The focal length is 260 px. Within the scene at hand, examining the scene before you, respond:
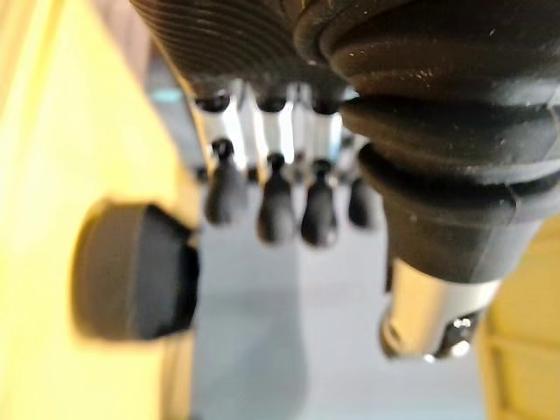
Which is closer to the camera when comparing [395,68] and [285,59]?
[395,68]

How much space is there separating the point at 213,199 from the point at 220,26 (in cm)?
7.1

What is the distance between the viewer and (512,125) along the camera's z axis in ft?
0.142

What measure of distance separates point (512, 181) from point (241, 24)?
2.74 inches

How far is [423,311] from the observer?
68 mm

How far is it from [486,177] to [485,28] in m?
0.024

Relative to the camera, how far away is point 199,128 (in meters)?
0.123

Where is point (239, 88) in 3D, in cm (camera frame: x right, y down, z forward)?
(-1.8, -4.8, 9.7)

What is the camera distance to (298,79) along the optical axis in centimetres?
8.2

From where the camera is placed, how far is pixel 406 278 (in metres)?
0.069

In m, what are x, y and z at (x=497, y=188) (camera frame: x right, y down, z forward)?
(0.039, -0.006, 0.050)

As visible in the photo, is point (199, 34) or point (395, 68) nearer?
point (395, 68)

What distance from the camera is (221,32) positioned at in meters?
0.069

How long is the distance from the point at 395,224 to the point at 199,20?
2.75 inches

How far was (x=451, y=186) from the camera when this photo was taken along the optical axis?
53 millimetres

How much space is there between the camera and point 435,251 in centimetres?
6.1

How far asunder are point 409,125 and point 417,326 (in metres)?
0.053

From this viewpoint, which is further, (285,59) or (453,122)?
(285,59)

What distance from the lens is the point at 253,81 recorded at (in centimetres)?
8.7

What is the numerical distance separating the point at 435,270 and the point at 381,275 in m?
0.825

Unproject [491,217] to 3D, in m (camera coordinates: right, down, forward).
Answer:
(0.039, 0.000, 0.051)
